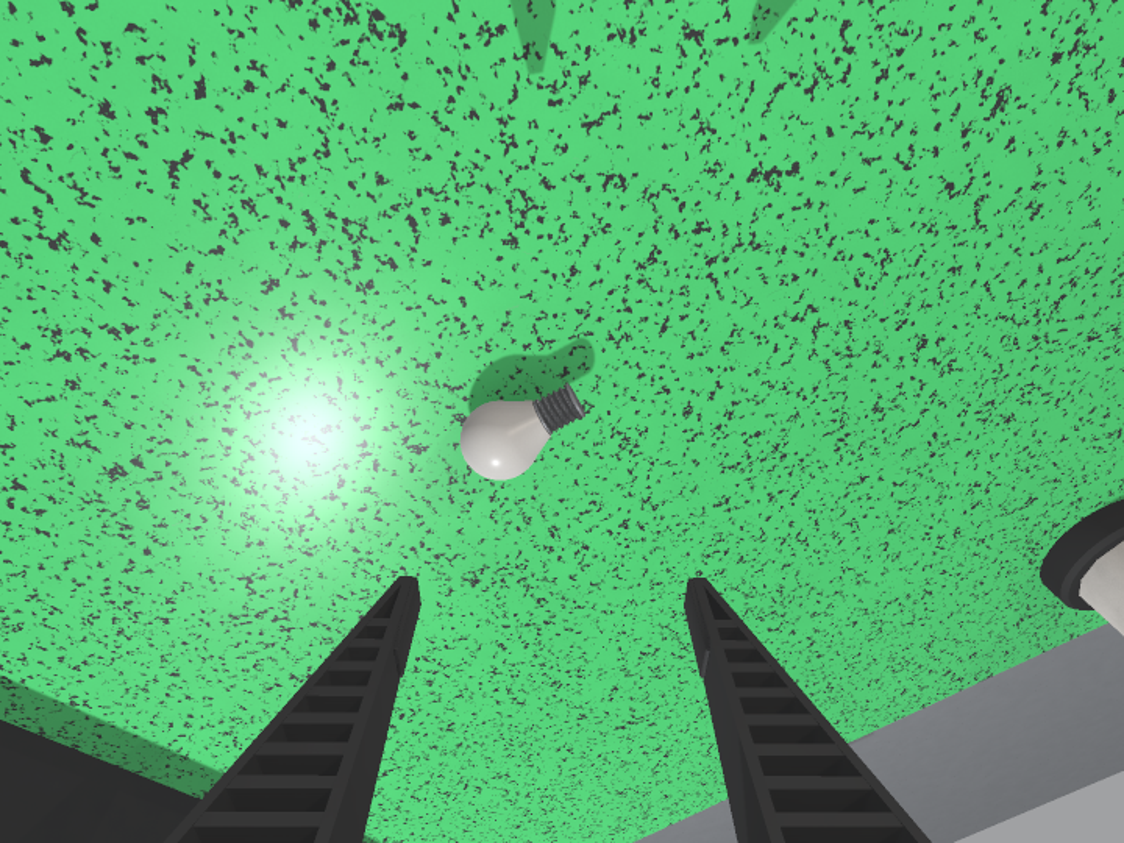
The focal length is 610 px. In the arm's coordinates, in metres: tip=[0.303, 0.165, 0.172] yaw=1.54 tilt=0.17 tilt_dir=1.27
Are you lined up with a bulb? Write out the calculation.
Bulb: at (515, 431)
Going straight down, the gripper lands at: (499, 335)
Gap right in the picture ≈ 0.002 m
Gap up in the picture ≈ -0.031 m
Picture right, in the arm's axes = (cos(yaw), sin(yaw)) = (cos(1.54), sin(1.54)) = (0.031, 1.000)
Picture up, in the arm's axes = (-sin(yaw), cos(yaw)) = (-1.000, 0.031)
Move = gap right * picture right + gap up * picture up = 0.002 * (0.031, 1.000) + (-0.031) * (-1.000, 0.031) = (0.031, 0.001) m
Target = tip + move = (0.303, 0.165) + (0.031, 0.001) = (0.334, 0.166) m
Distance to move = sqrt(0.031^2 + 0.001^2) = 0.031 m
Lined up (within 0.02 m)? 0.031 >= 0.02, so no
